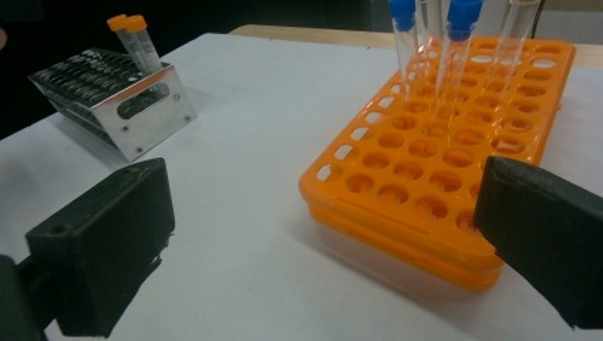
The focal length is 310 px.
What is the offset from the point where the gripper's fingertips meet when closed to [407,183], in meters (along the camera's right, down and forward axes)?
(0.055, 0.002, 0.072)

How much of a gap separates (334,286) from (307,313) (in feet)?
0.079

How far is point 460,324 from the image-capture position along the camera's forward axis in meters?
0.168

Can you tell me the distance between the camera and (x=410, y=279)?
19.3cm

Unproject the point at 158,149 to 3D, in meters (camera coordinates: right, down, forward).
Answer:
(-0.169, -0.024, 0.365)

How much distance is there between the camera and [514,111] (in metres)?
0.213

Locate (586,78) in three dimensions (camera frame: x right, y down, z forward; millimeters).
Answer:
(279, -90, 301)

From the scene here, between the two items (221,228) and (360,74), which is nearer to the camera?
(221,228)

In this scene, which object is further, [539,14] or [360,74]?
[539,14]

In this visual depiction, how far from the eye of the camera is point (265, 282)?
0.697 ft

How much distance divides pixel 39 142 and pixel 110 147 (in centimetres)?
14.5

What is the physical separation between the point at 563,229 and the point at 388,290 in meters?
0.144

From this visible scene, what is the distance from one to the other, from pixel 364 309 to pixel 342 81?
0.286 meters

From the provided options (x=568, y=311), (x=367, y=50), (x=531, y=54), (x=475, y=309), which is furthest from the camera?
(x=367, y=50)

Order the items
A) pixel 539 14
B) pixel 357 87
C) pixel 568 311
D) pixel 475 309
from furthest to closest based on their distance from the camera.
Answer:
pixel 539 14 → pixel 357 87 → pixel 475 309 → pixel 568 311

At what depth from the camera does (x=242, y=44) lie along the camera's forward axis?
57.2 cm

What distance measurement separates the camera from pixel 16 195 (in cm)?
35.6

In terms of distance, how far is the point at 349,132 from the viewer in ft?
0.763

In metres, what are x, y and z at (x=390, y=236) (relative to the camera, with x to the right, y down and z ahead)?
(0.050, 0.037, 0.174)

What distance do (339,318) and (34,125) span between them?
0.567 m

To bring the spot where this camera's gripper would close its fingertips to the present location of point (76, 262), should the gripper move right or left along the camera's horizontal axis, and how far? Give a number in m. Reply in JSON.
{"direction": "left", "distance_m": 0.050}

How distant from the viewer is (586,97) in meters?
0.280

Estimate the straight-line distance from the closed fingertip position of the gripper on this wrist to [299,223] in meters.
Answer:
0.135

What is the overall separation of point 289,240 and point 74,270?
183 millimetres

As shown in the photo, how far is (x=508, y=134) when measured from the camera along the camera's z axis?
198 mm

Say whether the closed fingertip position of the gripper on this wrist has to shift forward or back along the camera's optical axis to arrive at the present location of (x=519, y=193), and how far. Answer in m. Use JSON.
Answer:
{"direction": "back", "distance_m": 0.043}

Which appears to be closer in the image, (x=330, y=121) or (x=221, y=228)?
(x=221, y=228)
